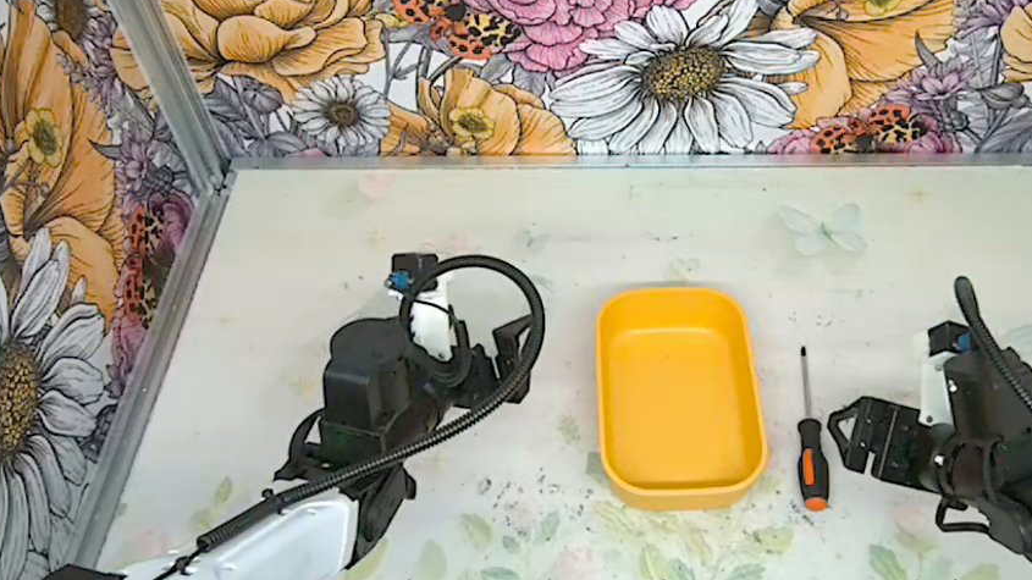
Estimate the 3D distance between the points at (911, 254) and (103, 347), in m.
0.949
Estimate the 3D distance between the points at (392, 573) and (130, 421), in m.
0.387
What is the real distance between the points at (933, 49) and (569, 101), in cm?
46.0
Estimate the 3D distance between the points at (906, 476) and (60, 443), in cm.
82.6
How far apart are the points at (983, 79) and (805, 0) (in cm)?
27.0
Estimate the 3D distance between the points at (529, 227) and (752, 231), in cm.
28.3
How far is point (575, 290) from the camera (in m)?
1.111
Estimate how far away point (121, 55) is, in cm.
107.1
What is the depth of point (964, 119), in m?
1.245
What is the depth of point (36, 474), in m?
0.905
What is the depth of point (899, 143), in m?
1.274
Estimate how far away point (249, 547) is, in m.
0.541
